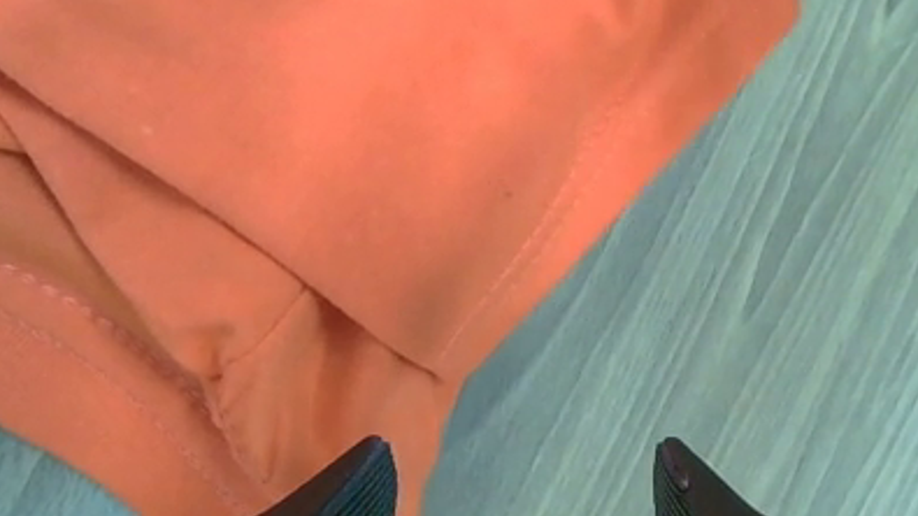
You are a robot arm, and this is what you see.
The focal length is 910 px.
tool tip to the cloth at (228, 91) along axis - 5.5 centimeters.
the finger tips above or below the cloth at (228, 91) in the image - Below.
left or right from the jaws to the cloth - Left.
